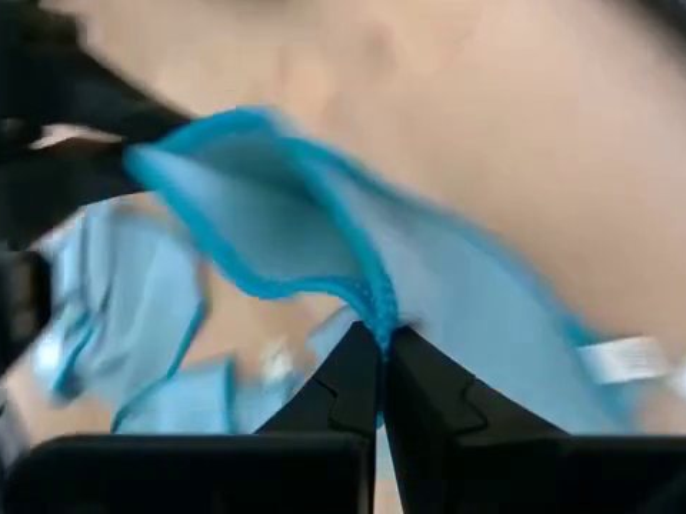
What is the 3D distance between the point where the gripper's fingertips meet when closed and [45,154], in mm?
124

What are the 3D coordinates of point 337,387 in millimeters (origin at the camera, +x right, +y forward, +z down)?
(-1, 71, 20)

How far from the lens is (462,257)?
12.90 inches

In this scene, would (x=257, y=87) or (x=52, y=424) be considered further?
(x=52, y=424)

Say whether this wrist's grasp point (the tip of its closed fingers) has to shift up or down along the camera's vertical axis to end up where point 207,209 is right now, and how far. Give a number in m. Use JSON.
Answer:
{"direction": "up", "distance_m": 0.033}

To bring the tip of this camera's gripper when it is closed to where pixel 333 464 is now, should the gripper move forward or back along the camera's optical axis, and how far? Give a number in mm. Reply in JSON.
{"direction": "back", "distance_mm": 75}

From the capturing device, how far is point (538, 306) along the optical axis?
12.33 inches

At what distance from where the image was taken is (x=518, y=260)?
12.61 inches

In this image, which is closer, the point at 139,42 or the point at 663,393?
the point at 663,393

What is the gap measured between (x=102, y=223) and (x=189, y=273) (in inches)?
4.18

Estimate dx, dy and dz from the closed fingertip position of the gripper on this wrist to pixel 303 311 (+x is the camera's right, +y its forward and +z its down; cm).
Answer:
(-4.1, 27.8, 2.7)

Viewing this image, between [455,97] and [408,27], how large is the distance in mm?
68

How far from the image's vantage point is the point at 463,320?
32.6cm

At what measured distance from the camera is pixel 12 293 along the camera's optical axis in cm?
16.9

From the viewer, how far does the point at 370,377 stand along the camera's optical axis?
75mm

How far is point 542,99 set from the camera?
31.4cm

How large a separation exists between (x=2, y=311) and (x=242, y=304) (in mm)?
250

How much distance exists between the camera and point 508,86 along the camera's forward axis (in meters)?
0.322

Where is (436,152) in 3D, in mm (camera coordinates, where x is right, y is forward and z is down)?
(69, 343, -77)

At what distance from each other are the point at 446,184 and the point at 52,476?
328mm

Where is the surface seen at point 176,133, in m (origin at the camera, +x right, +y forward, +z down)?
(-0.052, 0.142, -0.039)

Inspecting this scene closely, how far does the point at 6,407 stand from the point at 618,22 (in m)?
0.735

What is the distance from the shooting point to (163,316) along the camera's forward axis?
1.435 feet

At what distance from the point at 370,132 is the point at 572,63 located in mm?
144

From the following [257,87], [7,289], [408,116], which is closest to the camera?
[7,289]

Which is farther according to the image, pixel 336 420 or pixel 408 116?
pixel 408 116

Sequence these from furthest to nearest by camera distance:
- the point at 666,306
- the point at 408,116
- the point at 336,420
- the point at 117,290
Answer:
the point at 117,290 → the point at 408,116 → the point at 666,306 → the point at 336,420
